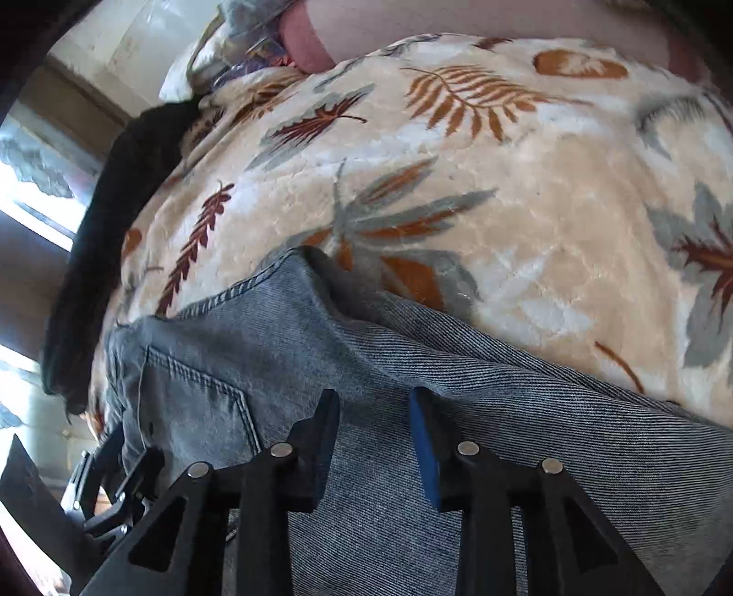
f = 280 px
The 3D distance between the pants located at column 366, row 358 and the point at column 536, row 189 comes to 0.127 m.
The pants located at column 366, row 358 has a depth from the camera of 0.117 m.
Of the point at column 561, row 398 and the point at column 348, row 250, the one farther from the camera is the point at column 348, row 250.
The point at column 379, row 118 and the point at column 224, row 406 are 0.251 m apart.
